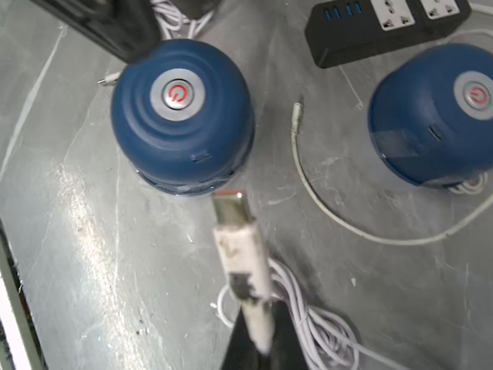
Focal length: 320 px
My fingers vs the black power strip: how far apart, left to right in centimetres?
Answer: 11 cm to the right
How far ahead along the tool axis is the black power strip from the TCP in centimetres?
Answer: 26 cm
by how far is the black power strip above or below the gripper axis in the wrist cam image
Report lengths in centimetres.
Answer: 4 cm up
